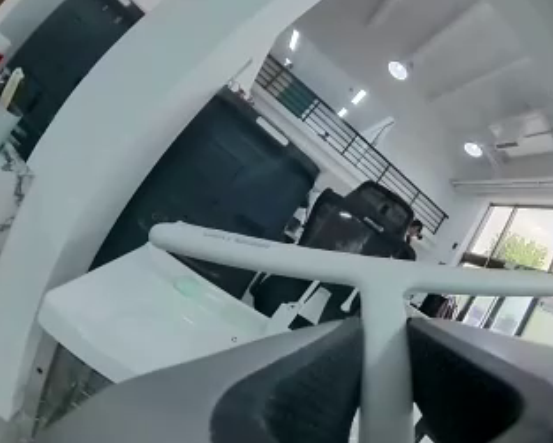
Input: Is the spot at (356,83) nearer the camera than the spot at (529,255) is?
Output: No.
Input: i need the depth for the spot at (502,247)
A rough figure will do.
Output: The spot at (502,247) has a depth from the camera of 14 feet.
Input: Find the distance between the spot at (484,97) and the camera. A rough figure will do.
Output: Measured from the camera, the spot at (484,97) is 12 feet away.
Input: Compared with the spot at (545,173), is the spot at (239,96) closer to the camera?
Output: Yes.
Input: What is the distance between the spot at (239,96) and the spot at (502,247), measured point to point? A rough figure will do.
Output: The straight-line distance between the spot at (239,96) and the spot at (502,247) is 20 feet.
